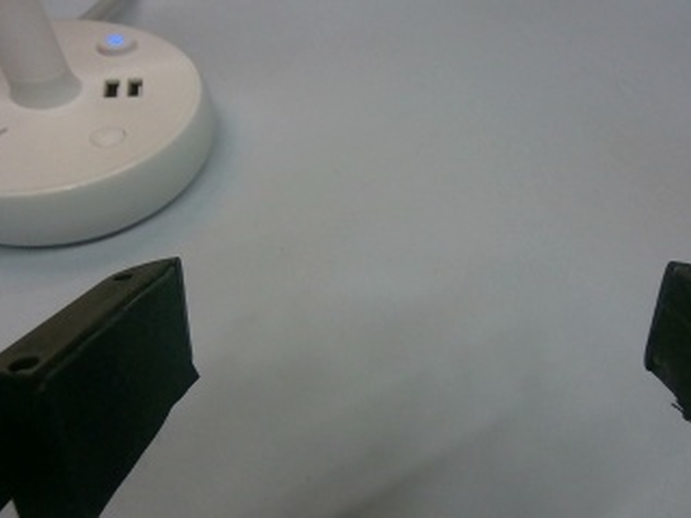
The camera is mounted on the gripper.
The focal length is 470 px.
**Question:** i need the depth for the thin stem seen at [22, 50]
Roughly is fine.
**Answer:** I'd say 16 centimetres.

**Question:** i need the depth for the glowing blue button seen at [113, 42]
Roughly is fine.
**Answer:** I'd say 21 centimetres.

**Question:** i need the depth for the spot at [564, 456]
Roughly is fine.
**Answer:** I'd say 14 centimetres.

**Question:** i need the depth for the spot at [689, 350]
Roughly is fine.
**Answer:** I'd say 7 centimetres.

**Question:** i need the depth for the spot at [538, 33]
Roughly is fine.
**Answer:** I'd say 32 centimetres.

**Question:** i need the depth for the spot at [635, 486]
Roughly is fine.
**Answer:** I'd say 14 centimetres.

